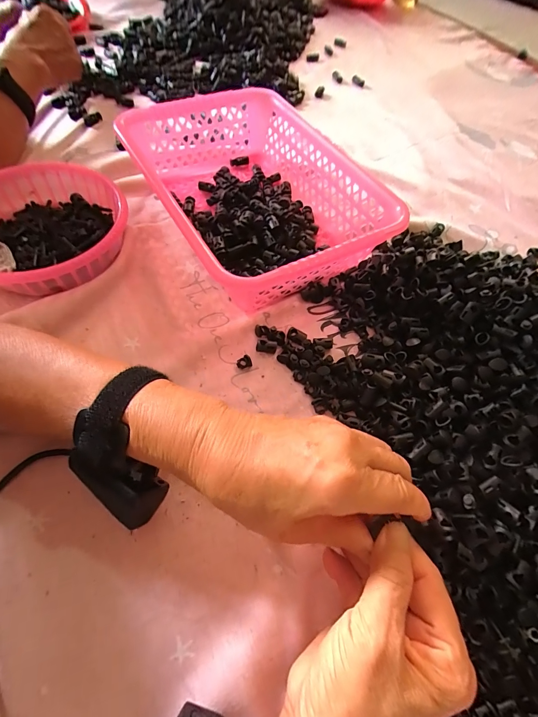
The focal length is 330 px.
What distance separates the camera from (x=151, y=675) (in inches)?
7.96

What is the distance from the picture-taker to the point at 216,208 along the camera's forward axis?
0.415 m

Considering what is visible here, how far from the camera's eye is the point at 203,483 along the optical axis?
0.180 meters

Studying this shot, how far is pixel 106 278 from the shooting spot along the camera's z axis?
1.114 feet

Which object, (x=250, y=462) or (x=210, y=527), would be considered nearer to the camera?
(x=250, y=462)

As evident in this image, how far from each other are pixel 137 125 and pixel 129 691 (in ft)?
1.665

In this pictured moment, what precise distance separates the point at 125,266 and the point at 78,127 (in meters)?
0.306

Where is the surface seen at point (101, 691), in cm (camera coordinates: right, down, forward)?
(-10.1, 20.1, 19.6)

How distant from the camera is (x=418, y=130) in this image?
0.559 meters

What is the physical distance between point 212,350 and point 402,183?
0.386 m

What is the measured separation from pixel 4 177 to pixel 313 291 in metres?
0.369

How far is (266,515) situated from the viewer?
174 mm

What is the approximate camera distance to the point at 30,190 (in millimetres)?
380

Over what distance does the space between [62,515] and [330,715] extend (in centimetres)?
20.9

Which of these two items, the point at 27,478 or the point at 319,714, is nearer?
the point at 319,714

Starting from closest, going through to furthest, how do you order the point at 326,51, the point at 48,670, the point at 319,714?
1. the point at 319,714
2. the point at 48,670
3. the point at 326,51

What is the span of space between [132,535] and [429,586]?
0.197 metres

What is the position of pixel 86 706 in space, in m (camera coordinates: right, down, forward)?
(-0.108, 0.206, 0.193)

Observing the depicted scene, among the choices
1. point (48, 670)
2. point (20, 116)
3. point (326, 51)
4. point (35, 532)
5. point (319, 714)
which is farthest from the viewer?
point (326, 51)

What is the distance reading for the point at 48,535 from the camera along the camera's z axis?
0.770 ft

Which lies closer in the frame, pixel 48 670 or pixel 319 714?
pixel 319 714

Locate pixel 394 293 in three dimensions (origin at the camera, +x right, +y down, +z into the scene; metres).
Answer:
(0.131, -0.068, 0.342)

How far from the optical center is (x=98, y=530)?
0.239 metres
